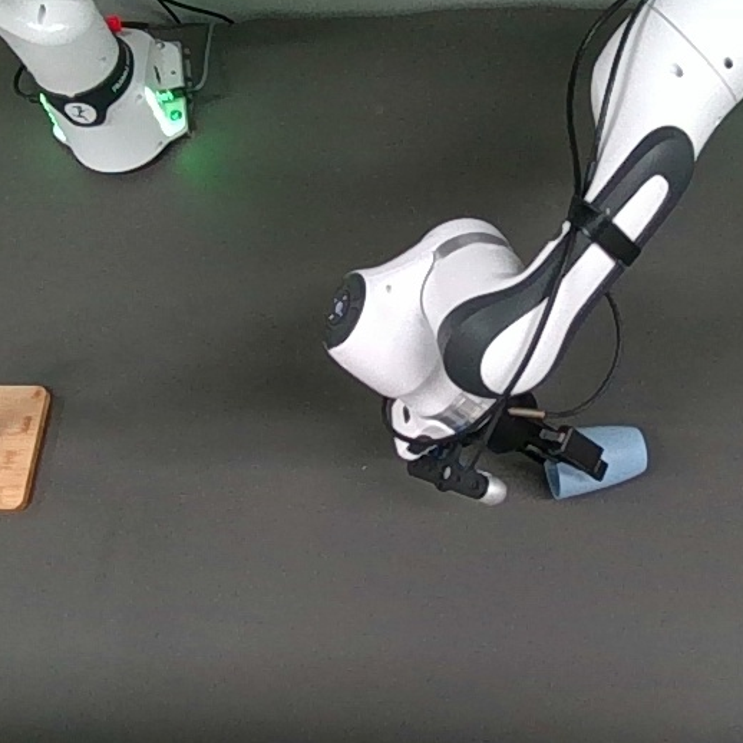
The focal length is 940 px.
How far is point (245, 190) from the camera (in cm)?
125.0
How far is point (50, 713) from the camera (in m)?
1.01
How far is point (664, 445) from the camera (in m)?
1.10
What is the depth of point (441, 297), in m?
0.75
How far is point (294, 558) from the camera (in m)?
1.07
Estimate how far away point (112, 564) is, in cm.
107.2
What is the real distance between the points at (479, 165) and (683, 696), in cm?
71.2
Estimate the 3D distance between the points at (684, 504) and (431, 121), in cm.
61.8
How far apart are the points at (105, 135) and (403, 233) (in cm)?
40.3
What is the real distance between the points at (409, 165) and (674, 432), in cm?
49.9
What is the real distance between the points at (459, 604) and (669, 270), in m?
0.49
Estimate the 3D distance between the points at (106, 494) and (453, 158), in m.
0.61
